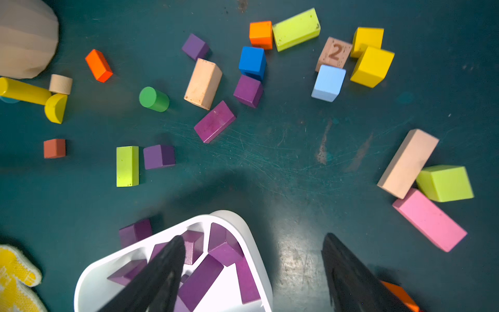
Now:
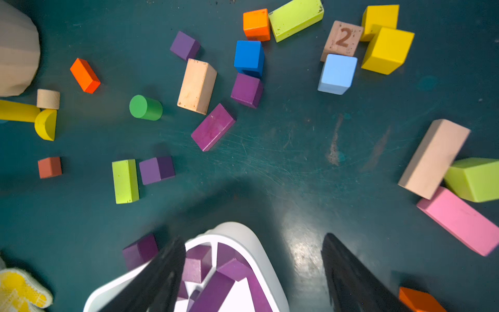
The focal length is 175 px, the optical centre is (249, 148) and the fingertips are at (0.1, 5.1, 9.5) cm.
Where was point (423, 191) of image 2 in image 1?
[398, 191]
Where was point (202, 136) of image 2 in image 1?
[204, 129]
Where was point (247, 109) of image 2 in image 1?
[247, 108]
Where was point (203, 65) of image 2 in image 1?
[211, 65]
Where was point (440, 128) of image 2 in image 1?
[414, 136]
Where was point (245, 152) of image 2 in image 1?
[242, 147]
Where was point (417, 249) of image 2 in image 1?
[391, 244]
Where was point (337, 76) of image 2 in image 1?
[327, 84]
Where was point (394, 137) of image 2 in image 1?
[376, 143]
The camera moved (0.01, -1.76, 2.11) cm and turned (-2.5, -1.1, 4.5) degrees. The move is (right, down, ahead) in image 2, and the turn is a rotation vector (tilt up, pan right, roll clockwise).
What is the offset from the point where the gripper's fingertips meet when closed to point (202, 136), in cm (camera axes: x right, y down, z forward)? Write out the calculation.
Same point in image 1: (204, 129)
Lens distortion: small
Without the rotation = (204, 129) rotated by (2.5, 1.1, -4.5) degrees = (206, 125)
Shift in y = 125 − 136 = -11 px
Pixels from centre = 125 − 148 = -23 px
Depth = (focal length × move down − pixels from centre × move ahead) ÷ shift = (175 × (-1.76) − (-23) × 2.11) ÷ (-11) = (-308 − (-48.53)) ÷ (-11) = -259.47 ÷ (-11) = 23.6 cm
Right of the camera = (x − centre x) × depth ÷ focal length = (202 − 249) × 23.6 ÷ 175 = -6.3 cm
Down from the camera = (y − centre y) × depth ÷ focal length = (136 − 148) × 23.6 ÷ 175 = -1.6 cm
Offset = (right, down, depth) − fingertips = (-6.3, -1.6, 23.6) − (0.1, 5.1, 9.5) = (-6.4, -6.7, 14.1) cm
Between the fingers? no
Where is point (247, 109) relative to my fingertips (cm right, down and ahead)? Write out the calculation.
Same point in image 1: (247, 108)
Lens distortion: small
Without the rotation = (247, 108) rotated by (2.5, 1.1, -4.5) degrees = (247, 100)
Shift in y = 100 − 109 = -9 px, too small to triangulate
Depth ≈ 23.5 cm
Right of the camera ≈ -0.2 cm
Down from the camera ≈ -4.9 cm
Offset = (right, down, depth) − fingertips = (-0.2, -4.9, 23.5) − (0.1, 5.1, 9.5) = (-0.3, -10.0, 14.0) cm
Between the fingers? no
